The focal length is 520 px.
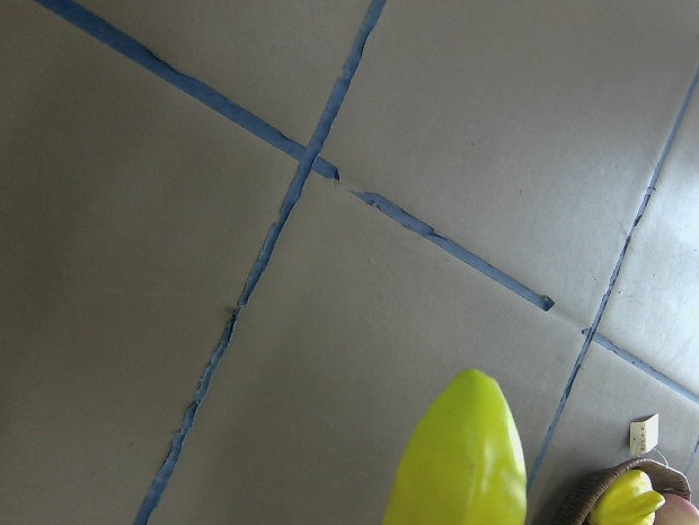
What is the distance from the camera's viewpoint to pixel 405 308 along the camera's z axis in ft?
1.36

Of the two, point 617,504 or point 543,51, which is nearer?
point 543,51

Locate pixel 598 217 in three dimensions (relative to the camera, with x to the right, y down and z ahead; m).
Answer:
(0.253, -0.046, 0.536)

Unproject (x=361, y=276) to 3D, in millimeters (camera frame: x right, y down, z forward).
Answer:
(9, 10, 383)

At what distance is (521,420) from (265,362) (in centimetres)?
30.3

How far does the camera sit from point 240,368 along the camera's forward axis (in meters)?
0.34

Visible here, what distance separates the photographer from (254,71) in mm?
312

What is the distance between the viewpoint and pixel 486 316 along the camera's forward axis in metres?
0.47

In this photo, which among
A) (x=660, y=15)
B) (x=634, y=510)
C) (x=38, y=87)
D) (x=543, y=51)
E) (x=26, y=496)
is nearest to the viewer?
(x=38, y=87)

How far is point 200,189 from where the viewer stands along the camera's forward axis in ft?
1.01

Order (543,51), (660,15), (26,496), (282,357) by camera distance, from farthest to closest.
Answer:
(660,15), (543,51), (282,357), (26,496)

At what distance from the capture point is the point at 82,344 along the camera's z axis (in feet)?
0.94

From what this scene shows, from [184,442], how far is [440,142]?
10.94 inches

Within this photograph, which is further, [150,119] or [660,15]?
[660,15]

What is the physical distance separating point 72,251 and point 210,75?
123 mm

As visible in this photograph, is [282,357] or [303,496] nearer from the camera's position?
[282,357]

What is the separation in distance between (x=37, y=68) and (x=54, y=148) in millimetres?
38

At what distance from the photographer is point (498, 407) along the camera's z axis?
0.15 m

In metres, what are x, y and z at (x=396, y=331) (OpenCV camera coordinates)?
(0.037, 0.054, 0.412)

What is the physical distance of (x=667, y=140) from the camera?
1.915ft

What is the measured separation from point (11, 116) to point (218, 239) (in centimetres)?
12.0

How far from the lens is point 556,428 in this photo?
565 mm

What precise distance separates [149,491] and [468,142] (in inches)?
13.24
